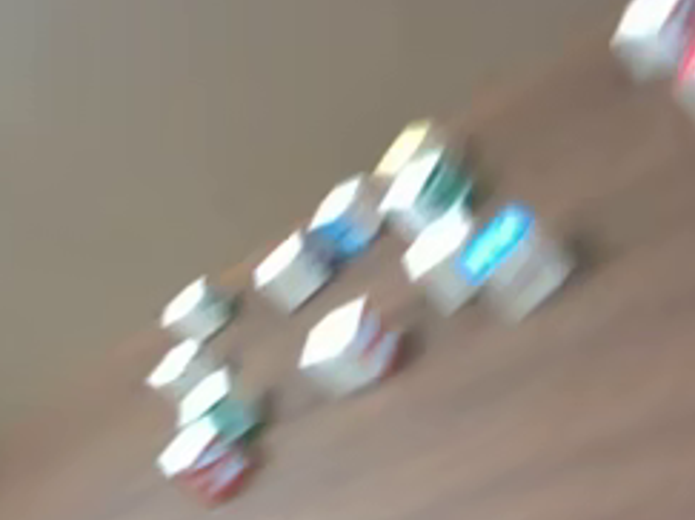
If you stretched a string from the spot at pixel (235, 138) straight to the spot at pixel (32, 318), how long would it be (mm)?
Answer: Approx. 287 mm.
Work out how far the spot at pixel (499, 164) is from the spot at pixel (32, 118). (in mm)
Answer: Approx. 352 mm.
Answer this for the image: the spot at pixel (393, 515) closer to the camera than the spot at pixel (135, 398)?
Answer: Yes.
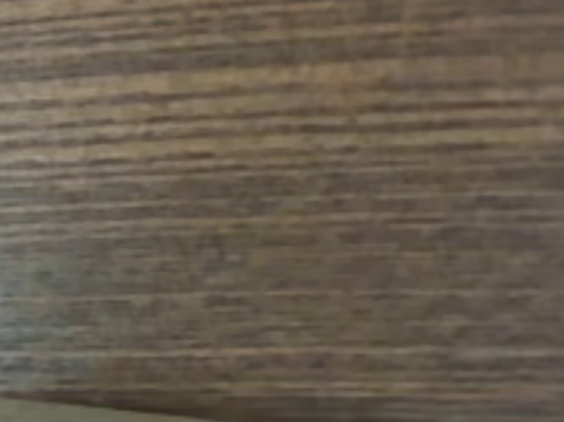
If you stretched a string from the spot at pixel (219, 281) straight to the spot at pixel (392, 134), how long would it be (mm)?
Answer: Approx. 27 mm.
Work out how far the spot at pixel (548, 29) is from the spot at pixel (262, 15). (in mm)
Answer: Approx. 33 mm.
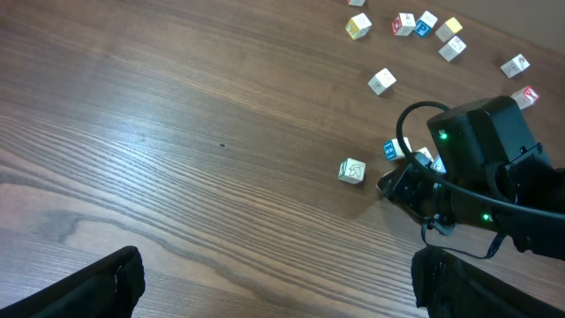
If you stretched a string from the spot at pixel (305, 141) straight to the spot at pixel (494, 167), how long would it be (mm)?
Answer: Approx. 274 mm.
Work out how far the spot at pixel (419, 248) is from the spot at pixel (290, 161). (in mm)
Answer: Approx. 249 mm.
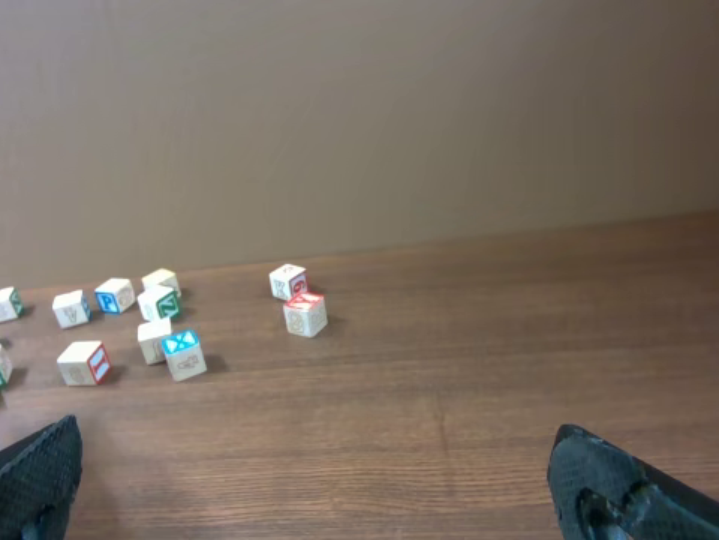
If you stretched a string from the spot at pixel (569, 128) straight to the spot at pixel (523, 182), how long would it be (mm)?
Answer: Approx. 77 mm.
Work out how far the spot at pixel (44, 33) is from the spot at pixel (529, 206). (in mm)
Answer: Approx. 596 mm.
